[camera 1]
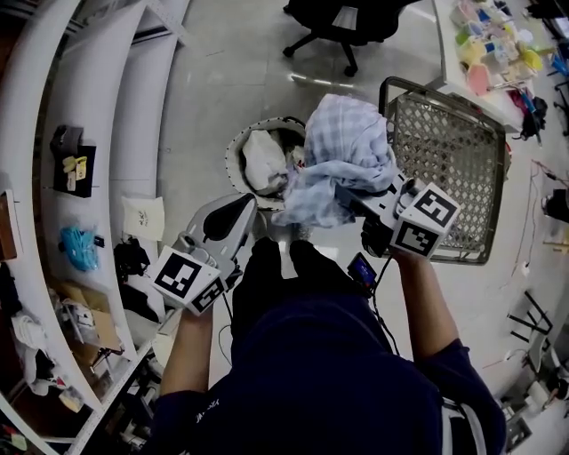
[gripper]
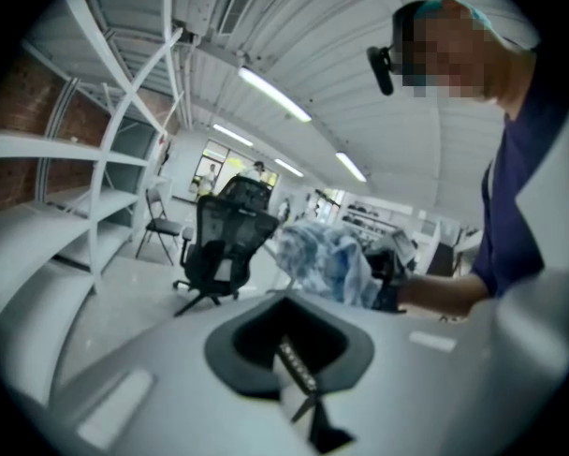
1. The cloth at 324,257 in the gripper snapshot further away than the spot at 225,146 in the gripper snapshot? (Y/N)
N
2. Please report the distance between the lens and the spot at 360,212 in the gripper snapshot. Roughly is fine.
About 13 ft
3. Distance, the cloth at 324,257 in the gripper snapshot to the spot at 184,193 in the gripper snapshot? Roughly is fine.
About 18 ft
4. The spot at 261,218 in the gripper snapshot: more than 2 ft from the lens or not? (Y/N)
Y
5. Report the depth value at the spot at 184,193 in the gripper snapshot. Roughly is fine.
About 14 ft
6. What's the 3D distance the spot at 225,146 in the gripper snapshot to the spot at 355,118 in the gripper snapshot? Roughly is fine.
About 14 ft
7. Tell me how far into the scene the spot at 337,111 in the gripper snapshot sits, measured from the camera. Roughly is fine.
About 6 ft
